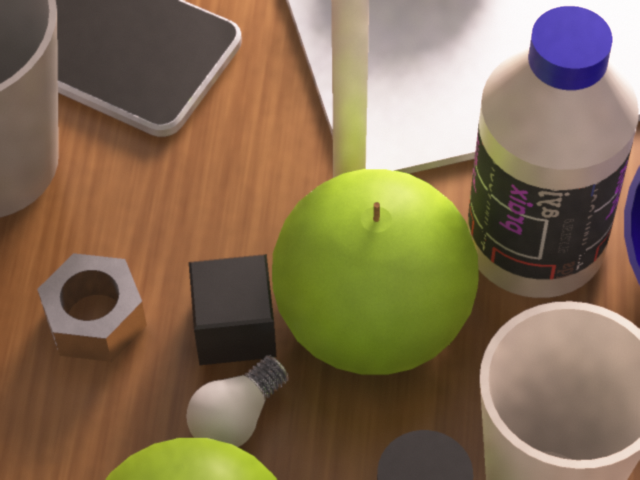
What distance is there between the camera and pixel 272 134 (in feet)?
2.490

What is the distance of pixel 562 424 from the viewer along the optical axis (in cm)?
65.0

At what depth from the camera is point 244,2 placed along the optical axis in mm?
802

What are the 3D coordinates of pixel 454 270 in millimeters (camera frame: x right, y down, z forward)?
(52, 12, 644)

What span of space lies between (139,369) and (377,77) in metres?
0.181

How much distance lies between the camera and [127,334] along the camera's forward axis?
27.32 inches

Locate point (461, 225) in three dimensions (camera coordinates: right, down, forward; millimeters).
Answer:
(56, -6, 658)

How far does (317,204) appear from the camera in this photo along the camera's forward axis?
65.3 cm

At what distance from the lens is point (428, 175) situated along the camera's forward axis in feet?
2.446

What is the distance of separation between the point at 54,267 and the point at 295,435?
0.133m

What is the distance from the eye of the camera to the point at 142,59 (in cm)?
77.3

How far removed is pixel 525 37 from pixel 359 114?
13.0cm

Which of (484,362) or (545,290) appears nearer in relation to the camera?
(484,362)

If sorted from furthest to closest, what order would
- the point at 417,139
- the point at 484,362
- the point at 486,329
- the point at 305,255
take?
the point at 417,139, the point at 486,329, the point at 305,255, the point at 484,362

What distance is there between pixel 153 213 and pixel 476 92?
0.158 m

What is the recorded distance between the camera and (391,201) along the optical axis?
646 mm

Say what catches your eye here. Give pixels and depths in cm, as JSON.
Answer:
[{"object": "bulb", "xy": [234, 403], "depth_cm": 65.5}, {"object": "cube", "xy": [232, 309], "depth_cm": 67.2}]

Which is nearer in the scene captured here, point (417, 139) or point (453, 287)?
point (453, 287)
